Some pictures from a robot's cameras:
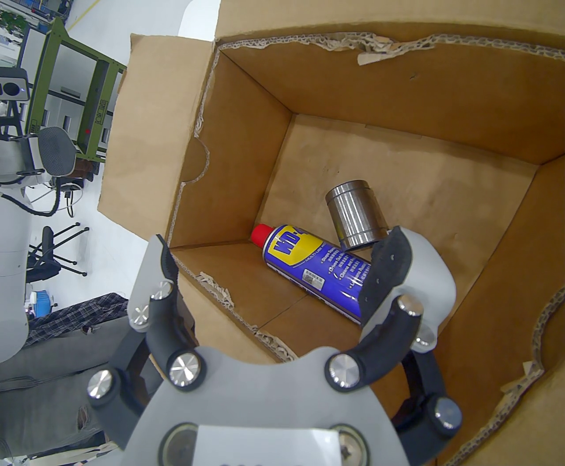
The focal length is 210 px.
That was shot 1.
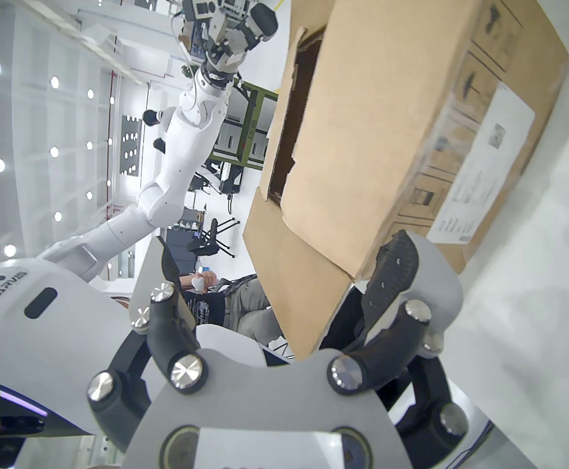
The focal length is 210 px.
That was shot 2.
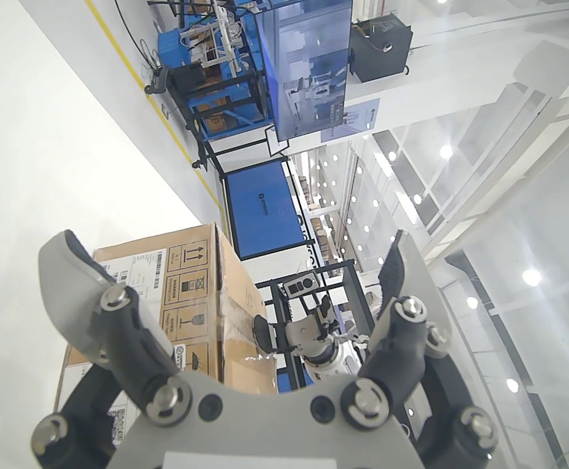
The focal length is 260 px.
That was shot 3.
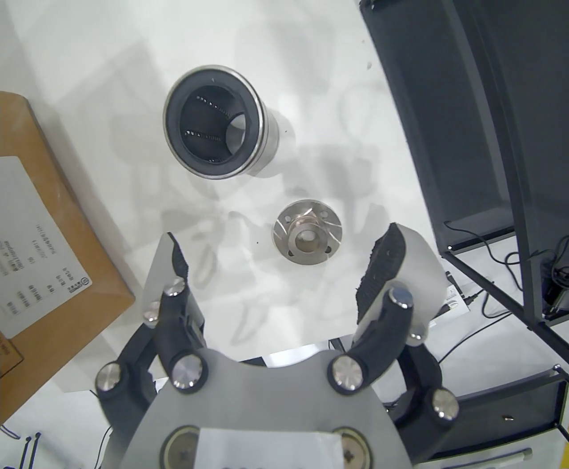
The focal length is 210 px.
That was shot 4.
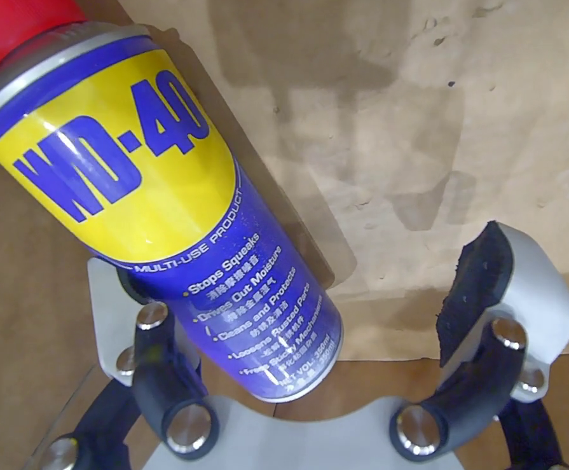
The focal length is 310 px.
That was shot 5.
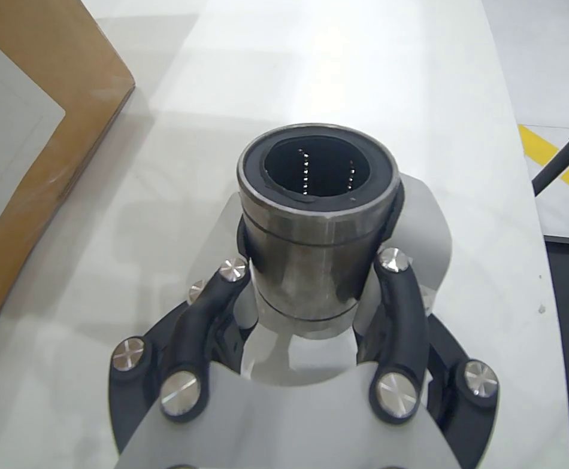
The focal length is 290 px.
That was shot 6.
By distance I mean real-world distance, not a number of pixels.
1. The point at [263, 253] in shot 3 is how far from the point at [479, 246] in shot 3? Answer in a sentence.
The actual distance between the point at [479, 246] in shot 3 and the point at [263, 253] in shot 3 is close to 423.5 centimeters.
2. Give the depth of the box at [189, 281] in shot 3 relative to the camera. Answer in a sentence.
The box at [189, 281] in shot 3 lies at roughly 27.5 centimeters from the camera.
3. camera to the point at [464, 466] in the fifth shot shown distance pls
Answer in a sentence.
The camera sees the point at [464, 466] in the fifth shot shown at a depth of 15.8 centimeters.
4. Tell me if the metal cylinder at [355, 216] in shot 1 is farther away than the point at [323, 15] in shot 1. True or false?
True.
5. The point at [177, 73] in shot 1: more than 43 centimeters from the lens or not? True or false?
False.
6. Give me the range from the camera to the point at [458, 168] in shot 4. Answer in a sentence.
The range from the camera to the point at [458, 168] in shot 4 is 59.9 centimeters.
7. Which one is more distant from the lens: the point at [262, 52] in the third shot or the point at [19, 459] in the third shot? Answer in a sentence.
Of the two, the point at [262, 52] in the third shot and the point at [19, 459] in the third shot, the farther is the point at [262, 52] in the third shot.
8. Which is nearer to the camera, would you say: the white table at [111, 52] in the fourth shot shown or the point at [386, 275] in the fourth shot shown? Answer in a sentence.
Comparing the white table at [111, 52] in the fourth shot shown with the point at [386, 275] in the fourth shot shown, the nearer to the camera is the point at [386, 275] in the fourth shot shown.
